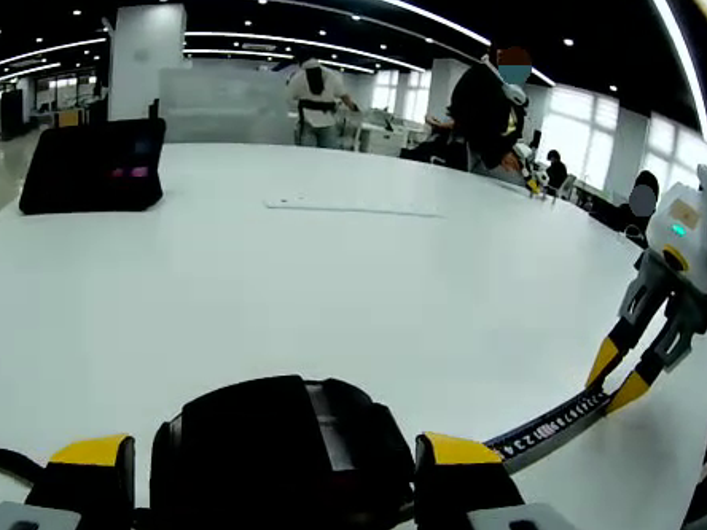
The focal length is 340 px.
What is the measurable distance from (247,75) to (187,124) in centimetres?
27.3

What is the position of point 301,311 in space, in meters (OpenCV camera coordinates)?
(-0.041, 0.037, 0.265)

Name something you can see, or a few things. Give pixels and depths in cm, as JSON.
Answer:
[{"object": "black tape measure case", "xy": [281, 478], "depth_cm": 6.1}]

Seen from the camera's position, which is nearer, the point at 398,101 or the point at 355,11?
the point at 355,11

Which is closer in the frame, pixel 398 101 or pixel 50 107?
pixel 50 107

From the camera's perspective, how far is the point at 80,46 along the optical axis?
3333mm

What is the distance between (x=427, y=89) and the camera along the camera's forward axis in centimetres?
610.7

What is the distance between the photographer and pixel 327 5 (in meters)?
3.93

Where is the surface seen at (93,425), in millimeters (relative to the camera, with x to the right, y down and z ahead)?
(-134, 86, 124)

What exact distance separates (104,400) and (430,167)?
123.0 cm

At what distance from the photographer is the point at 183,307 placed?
0.769 feet

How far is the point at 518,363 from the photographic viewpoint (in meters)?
0.26

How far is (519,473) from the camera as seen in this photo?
16.0cm

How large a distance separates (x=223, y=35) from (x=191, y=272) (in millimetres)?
6590

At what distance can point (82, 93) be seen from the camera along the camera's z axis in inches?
140.66

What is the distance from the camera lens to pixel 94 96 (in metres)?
3.55

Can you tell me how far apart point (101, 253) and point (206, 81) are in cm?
91.3
